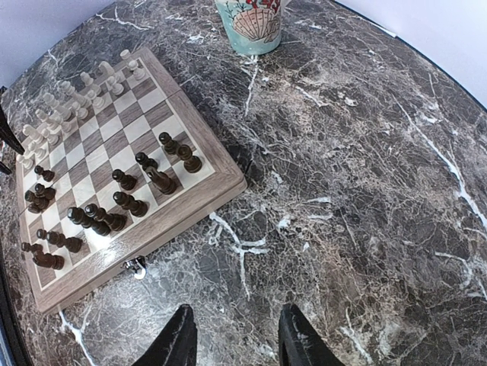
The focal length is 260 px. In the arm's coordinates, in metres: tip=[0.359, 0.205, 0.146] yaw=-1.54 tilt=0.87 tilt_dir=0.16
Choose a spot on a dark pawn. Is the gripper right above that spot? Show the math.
Dark pawn: at (127, 182)
Where the gripper would land: (261, 302)
Error right in the image: about -0.130 m
Error up in the image: about 0.112 m
Image right, in the arm's axes = (cos(yaw), sin(yaw)) = (cos(-1.54), sin(-1.54)) = (0.031, -1.000)
Image up, in the arm's axes = (-sin(yaw), cos(yaw)) = (1.000, 0.031)
Move = error right * image right + error up * image up = -0.130 * (0.031, -1.000) + 0.112 * (1.000, 0.031) = (0.108, 0.133) m
Goal = tip + move = (0.359, 0.205) + (0.108, 0.133) = (0.467, 0.338) m
Distance to move = sqrt(0.108^2 + 0.133^2) = 0.171 m
Lined up (within 0.02 m)? 0.171 >= 0.02, so no
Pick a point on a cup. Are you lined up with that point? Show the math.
Cup: at (251, 20)
Where the gripper would land: (261, 302)
Error right in the image: about 0.007 m, ignoring height (the point only appears left of the landing spot because of the viewpoint)
Error up in the image: about 0.302 m
Image right, in the arm's axes = (cos(yaw), sin(yaw)) = (cos(-1.54), sin(-1.54)) = (0.031, -1.000)
Image up, in the arm's axes = (-sin(yaw), cos(yaw)) = (1.000, 0.031)
Move = error right * image right + error up * image up = 0.007 * (0.031, -1.000) + 0.302 * (1.000, 0.031) = (0.302, 0.002) m
Goal = tip + move = (0.359, 0.205) + (0.302, 0.002) = (0.661, 0.207) m
Distance to move = sqrt(0.302^2 + 0.002^2) = 0.302 m
Lined up (within 0.02 m)? 0.302 >= 0.02, so no
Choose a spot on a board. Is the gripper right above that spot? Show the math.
Board: at (103, 142)
Where the gripper would land: (261, 302)
Error right in the image: about -0.183 m
Error up in the image: about 0.173 m
Image right, in the arm's axes = (cos(yaw), sin(yaw)) = (cos(-1.54), sin(-1.54)) = (0.031, -1.000)
Image up, in the arm's axes = (-sin(yaw), cos(yaw)) = (1.000, 0.031)
Move = error right * image right + error up * image up = -0.183 * (0.031, -1.000) + 0.173 * (1.000, 0.031) = (0.167, 0.188) m
Goal = tip + move = (0.359, 0.205) + (0.167, 0.188) = (0.526, 0.393) m
Distance to move = sqrt(0.167^2 + 0.188^2) = 0.251 m
Lined up (within 0.02 m)? 0.251 >= 0.02, so no
